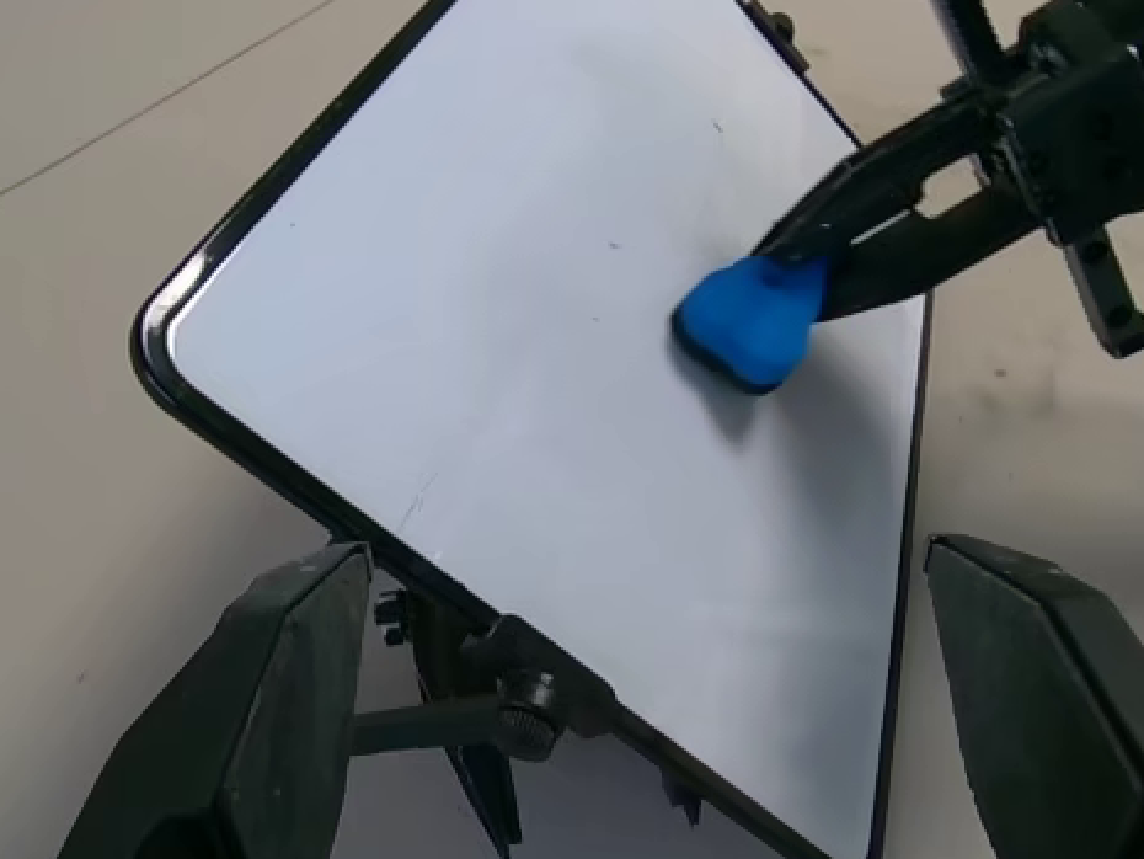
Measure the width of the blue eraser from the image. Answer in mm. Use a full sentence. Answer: The blue eraser is roughly 33 millimetres across.
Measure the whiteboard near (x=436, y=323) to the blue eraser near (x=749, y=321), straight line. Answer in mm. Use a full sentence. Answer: Taking depth into account, the whiteboard near (x=436, y=323) and the blue eraser near (x=749, y=321) are 100 millimetres apart.
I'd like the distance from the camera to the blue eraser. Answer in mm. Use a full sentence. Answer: Along the camera's viewing axis, the blue eraser is 268 millimetres out.
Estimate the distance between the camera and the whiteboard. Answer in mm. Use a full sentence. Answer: Seen from the camera, the whiteboard lies at a depth of 207 millimetres.
